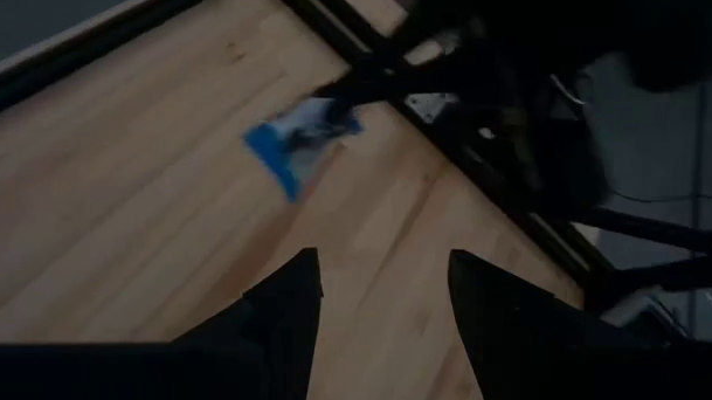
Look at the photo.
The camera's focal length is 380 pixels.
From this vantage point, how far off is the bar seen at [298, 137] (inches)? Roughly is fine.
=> 6 in
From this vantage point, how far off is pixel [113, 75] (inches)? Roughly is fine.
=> 16 in
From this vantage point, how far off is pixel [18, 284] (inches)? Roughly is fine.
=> 12 in
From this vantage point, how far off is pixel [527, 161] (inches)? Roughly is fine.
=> 7 in
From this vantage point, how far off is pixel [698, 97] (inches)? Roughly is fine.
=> 137 in
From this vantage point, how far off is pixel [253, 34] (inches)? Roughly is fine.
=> 20 in
